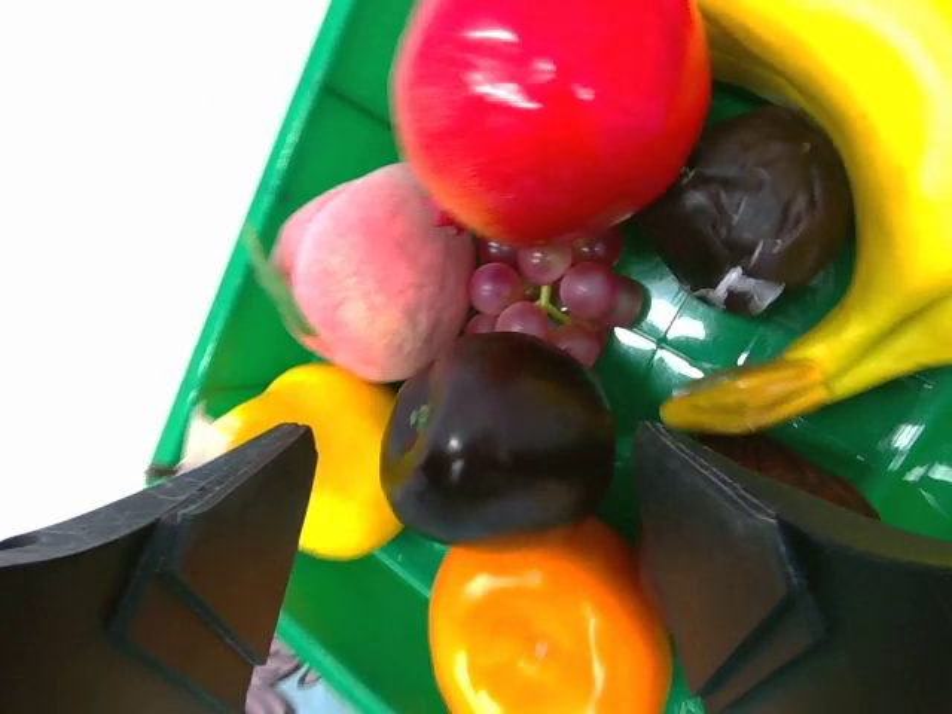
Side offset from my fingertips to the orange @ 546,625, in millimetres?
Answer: right: 25
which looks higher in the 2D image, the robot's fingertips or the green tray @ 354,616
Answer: the robot's fingertips
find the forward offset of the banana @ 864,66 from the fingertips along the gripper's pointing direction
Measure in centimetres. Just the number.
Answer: 4.9
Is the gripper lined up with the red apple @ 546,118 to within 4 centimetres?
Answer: nope
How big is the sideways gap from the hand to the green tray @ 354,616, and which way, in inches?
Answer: left: 1.7
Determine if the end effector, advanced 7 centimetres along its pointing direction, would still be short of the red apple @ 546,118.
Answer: nope
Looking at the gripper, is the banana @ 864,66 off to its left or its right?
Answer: right
